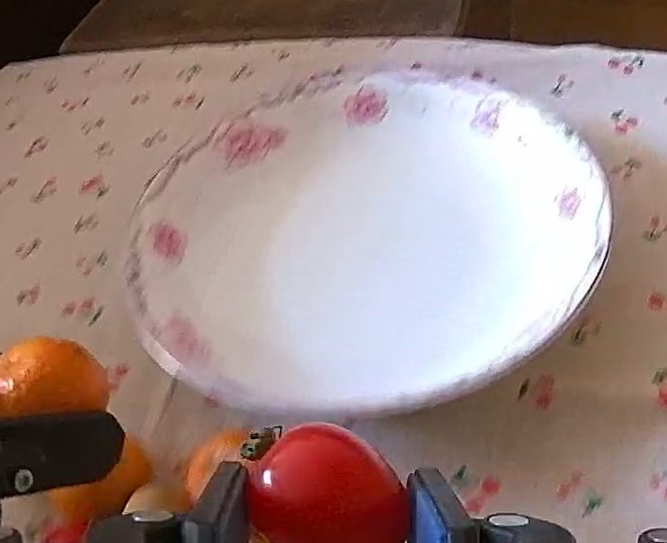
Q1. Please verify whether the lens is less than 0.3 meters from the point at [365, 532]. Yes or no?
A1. Yes.

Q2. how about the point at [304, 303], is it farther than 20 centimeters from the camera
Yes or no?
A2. Yes.

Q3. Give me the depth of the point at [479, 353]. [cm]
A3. ~24.9 centimeters.

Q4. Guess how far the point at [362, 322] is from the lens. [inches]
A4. ~10.8 inches.

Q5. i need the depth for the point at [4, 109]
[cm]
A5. ~44.8 centimeters.

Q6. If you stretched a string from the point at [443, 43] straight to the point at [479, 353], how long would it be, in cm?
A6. ~21.6 centimeters.

